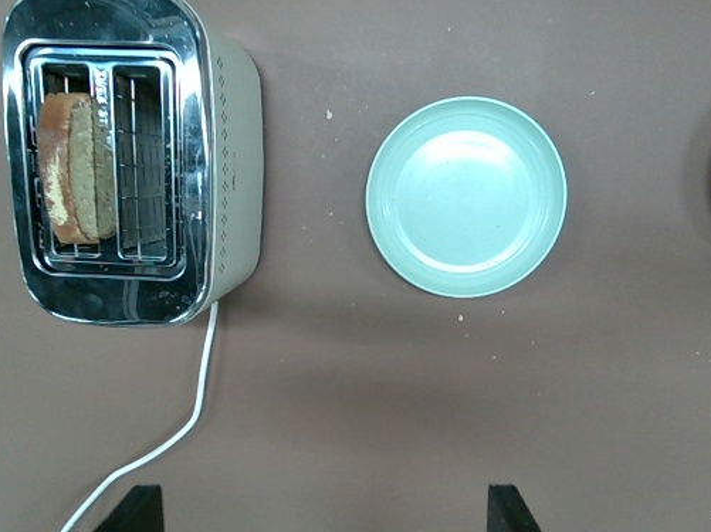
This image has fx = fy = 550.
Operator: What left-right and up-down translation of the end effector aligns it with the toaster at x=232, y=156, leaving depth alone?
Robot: left 96 millimetres, up 144 millimetres
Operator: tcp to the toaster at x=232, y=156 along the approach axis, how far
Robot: 295 millimetres
